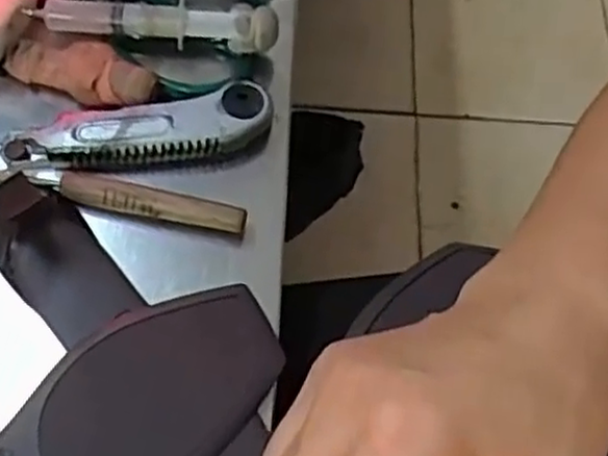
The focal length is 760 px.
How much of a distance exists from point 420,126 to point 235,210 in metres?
1.109

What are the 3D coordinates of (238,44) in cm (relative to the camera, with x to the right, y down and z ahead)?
(-3.9, -11.0, 45.3)

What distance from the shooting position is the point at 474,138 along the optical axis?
1464mm

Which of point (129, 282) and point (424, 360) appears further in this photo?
point (129, 282)

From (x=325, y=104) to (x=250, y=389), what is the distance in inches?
44.25

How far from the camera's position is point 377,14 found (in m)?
1.403

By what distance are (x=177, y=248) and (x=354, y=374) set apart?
0.718ft

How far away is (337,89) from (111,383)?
3.687 ft

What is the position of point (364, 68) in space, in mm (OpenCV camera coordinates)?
(115, -303, 1440)

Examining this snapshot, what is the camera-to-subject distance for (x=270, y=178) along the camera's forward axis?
1.457 ft

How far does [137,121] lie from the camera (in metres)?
0.419

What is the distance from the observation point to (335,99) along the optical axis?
1.447m

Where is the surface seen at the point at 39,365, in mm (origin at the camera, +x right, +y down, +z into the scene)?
(-130, 67, 371)

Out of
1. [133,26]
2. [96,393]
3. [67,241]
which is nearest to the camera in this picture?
[96,393]

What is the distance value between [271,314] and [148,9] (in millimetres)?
199

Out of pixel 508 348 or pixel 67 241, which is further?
pixel 67 241

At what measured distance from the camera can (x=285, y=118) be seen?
45.7 cm

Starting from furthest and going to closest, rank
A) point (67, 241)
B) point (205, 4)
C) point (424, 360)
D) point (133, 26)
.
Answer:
point (205, 4), point (133, 26), point (67, 241), point (424, 360)

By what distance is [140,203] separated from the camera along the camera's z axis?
404 millimetres

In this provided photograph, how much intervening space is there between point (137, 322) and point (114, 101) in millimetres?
134

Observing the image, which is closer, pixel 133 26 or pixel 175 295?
pixel 175 295

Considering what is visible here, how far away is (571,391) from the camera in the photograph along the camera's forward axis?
0.213 metres

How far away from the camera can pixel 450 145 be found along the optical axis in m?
1.452
